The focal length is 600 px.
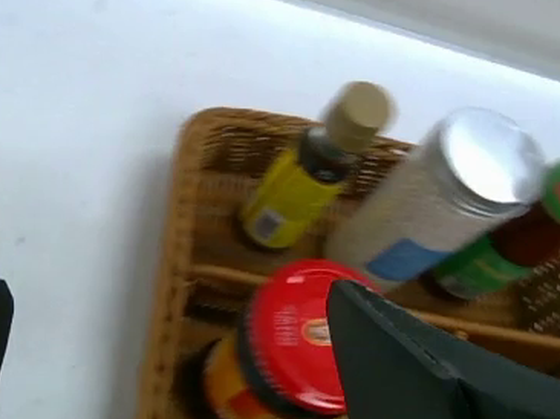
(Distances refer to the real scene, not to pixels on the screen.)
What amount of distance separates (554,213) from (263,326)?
189 mm

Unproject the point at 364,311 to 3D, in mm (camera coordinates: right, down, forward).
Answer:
(17, 21, 123)

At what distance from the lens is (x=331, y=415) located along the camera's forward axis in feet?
0.820

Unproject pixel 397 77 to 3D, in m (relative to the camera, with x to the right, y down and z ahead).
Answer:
(0.104, -0.121, 0.570)

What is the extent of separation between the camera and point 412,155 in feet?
1.124

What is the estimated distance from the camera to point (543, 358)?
41.6cm

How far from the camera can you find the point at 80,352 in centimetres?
34.8

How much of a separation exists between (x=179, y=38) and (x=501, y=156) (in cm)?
29.1

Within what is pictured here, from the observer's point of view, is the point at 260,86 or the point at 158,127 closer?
the point at 158,127

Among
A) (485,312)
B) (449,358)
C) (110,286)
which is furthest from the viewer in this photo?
(485,312)

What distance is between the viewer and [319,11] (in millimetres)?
578

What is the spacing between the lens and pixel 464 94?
1.938 ft

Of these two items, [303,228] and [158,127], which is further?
[158,127]

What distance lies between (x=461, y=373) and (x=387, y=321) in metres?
0.025

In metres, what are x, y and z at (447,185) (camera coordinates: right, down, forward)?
(0.082, -0.012, 0.313)

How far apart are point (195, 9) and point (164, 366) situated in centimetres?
33.9

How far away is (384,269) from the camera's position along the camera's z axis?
0.384 m

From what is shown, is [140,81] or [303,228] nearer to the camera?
[303,228]

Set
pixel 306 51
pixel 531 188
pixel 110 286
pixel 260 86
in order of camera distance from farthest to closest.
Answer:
1. pixel 306 51
2. pixel 260 86
3. pixel 110 286
4. pixel 531 188

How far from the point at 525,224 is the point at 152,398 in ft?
0.754

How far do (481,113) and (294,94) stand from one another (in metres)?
0.212

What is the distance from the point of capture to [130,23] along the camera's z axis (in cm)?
49.1

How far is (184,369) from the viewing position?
0.356 m
